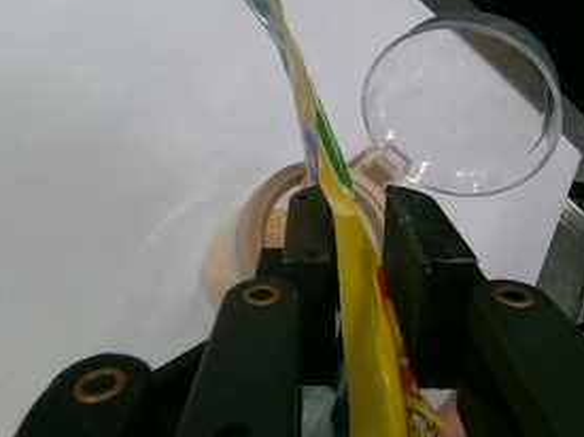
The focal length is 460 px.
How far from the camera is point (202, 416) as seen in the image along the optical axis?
0.170 ft

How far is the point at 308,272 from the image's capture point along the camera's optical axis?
0.270 ft

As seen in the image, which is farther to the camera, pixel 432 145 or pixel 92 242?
pixel 92 242

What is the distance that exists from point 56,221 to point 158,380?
220mm

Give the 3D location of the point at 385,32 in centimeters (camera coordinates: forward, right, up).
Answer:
(38.3, 7.9, 15.6)

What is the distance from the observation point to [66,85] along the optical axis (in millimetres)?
277

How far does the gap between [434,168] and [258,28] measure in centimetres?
19.5

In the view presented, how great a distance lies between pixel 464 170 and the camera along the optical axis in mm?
202

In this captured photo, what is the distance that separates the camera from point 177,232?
279mm

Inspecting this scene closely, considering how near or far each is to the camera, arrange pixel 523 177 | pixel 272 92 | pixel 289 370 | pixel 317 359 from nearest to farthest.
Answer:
1. pixel 289 370
2. pixel 317 359
3. pixel 523 177
4. pixel 272 92

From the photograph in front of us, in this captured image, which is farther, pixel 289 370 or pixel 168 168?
pixel 168 168

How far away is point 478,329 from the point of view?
7.1 cm

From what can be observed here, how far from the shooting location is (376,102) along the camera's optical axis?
0.642 feet

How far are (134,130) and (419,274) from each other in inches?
9.71

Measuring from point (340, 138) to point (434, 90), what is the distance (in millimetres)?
155

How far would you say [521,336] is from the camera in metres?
0.063

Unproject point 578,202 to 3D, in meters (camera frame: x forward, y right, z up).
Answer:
(1.447, 0.931, 0.052)

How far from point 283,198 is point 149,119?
12.6cm

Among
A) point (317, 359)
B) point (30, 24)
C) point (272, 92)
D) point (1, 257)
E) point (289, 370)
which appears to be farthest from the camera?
point (272, 92)

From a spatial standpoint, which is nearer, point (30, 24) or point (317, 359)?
point (317, 359)

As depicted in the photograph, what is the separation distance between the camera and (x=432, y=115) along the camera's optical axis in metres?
0.194

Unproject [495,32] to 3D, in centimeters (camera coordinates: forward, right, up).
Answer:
(15.4, 7.0, 6.4)

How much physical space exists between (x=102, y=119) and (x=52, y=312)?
0.375 ft
